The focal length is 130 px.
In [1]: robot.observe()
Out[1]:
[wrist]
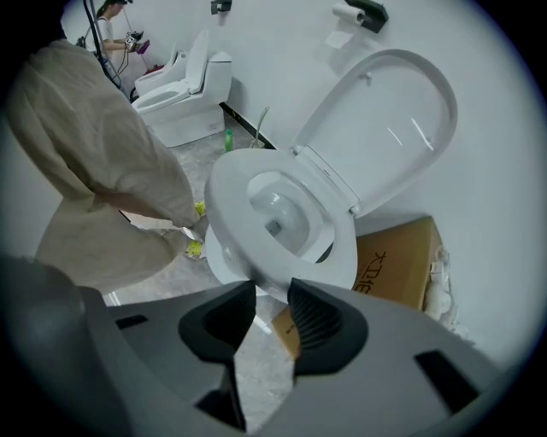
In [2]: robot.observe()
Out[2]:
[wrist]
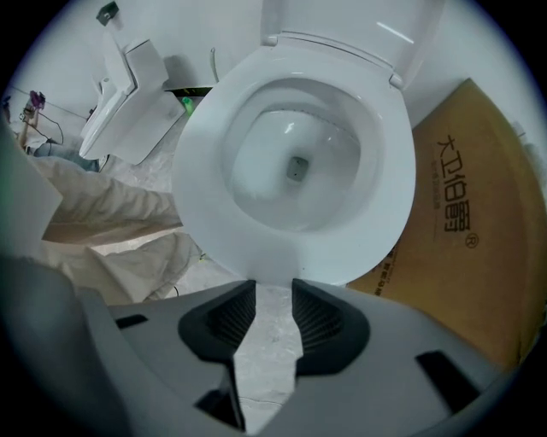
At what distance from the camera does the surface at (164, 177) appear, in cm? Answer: 62.3
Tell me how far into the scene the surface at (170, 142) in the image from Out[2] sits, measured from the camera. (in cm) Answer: 66.9
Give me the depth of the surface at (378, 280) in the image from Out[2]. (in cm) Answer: 35.2
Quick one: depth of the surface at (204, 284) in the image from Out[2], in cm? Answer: 51.5
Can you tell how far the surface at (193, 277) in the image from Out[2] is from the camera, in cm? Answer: 52.0
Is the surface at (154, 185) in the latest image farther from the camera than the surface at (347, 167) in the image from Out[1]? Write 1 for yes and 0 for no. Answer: 1
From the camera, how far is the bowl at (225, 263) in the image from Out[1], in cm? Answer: 33.5
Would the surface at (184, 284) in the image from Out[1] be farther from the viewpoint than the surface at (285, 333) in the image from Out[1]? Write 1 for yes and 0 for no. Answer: 1
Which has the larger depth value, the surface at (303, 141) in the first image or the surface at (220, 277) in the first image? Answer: surface at (303, 141) in the first image
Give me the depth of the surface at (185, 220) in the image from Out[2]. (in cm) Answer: 11.6
